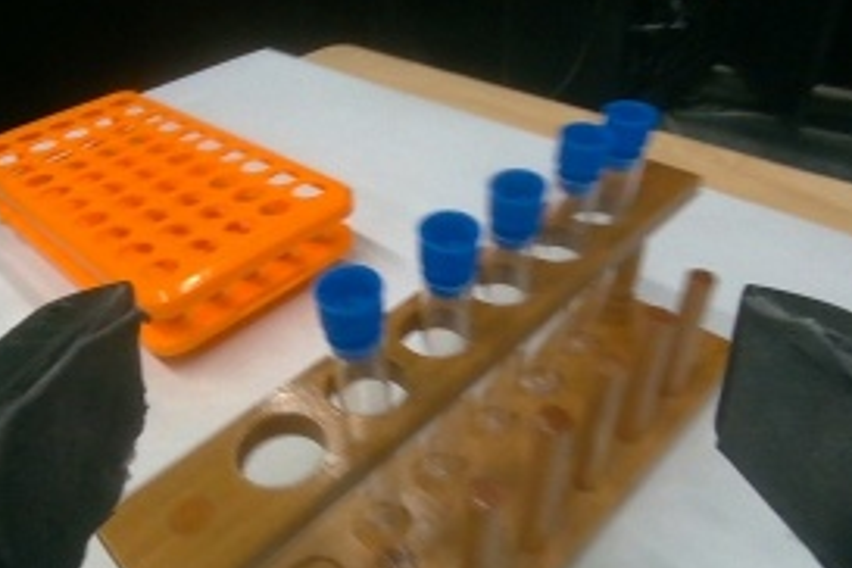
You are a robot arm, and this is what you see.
Query: Please estimate the real-world length of the blue cap @ (447, 229), taking its longest visible dimension. Use centimeters.
Result: 2.2 cm
Query: What is the distance between the camera and the orange rack? Use centimeters.
Result: 35.3 cm
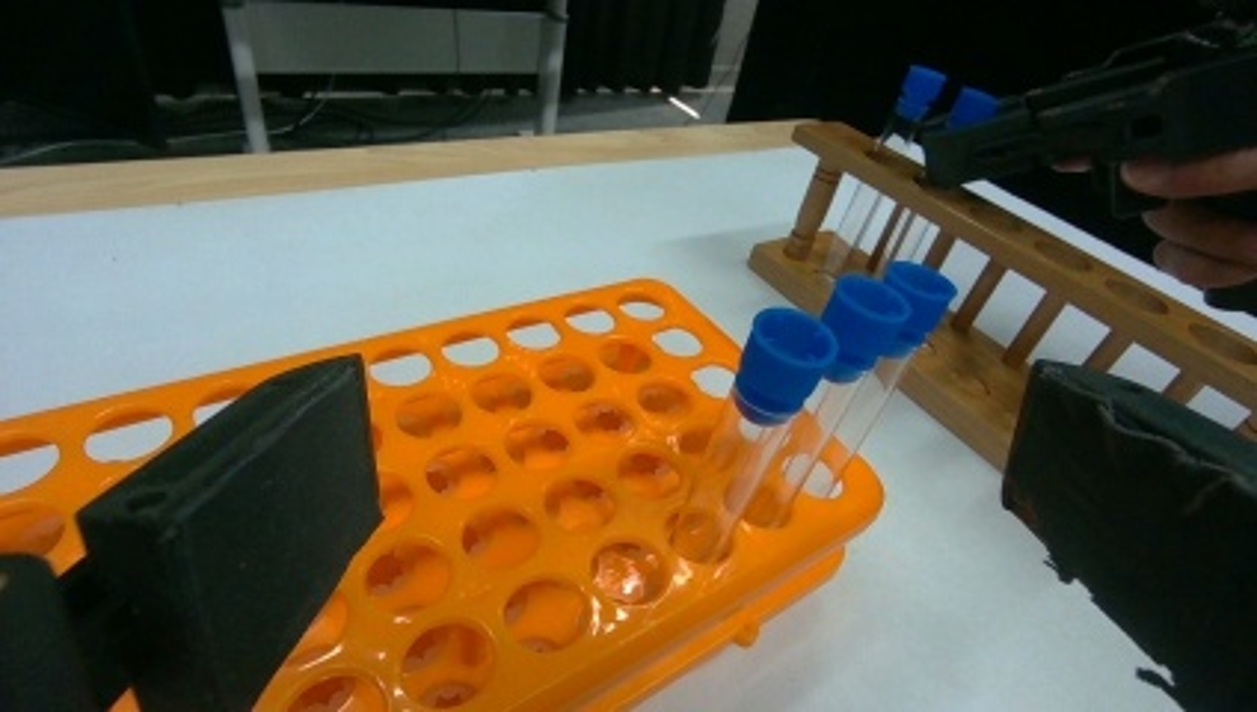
Query: What is the distance between the camera and the wooden rack @ (962, 381)? Use centimeters.
Result: 30.0 cm
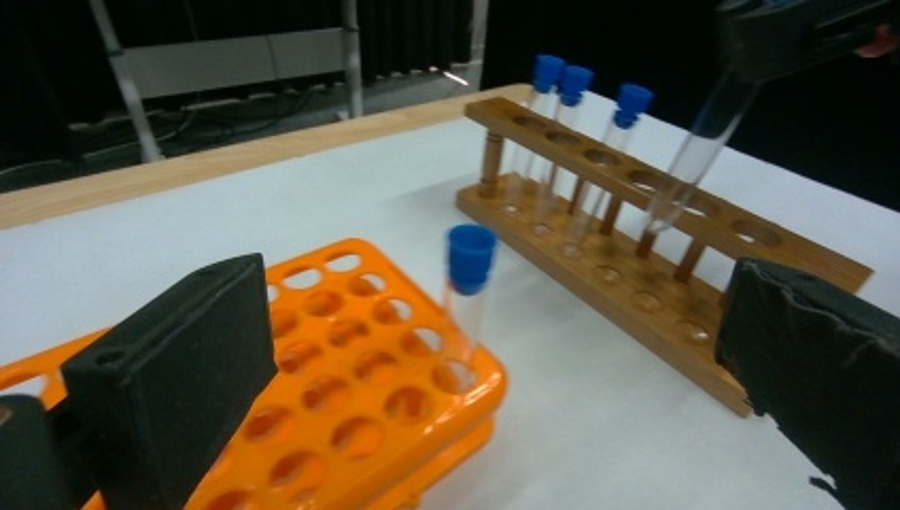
Query: What is the distance between the camera and the wooden rack? Use centimeters.
Result: 28.7 cm
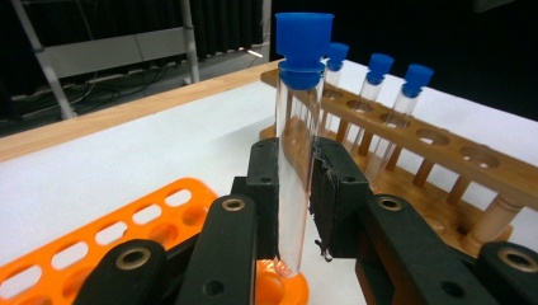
Query: What is the distance between the camera and the smooth matt blue plastic cap @ (419, 73)? Use centimeters.
Result: 18.6 cm
